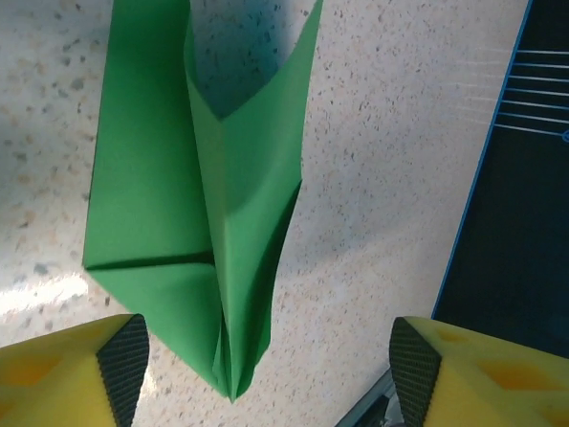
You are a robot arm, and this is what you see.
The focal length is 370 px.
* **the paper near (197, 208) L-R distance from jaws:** left: 3.0 centimeters
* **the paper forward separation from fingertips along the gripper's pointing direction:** 7.0 centimeters
